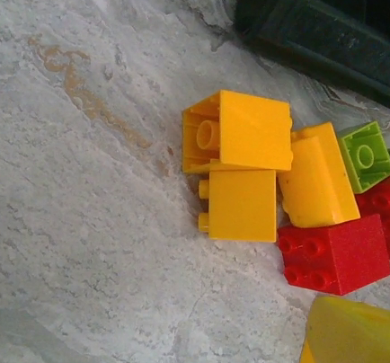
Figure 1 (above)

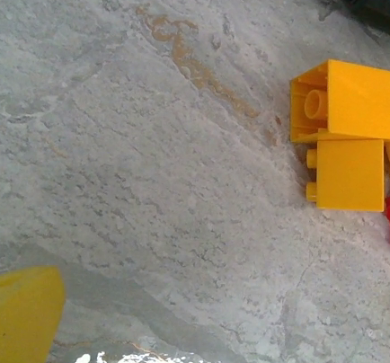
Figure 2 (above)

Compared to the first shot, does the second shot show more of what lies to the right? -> No.
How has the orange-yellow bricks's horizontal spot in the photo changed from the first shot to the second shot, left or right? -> Right.
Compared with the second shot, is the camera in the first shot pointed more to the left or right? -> Right.
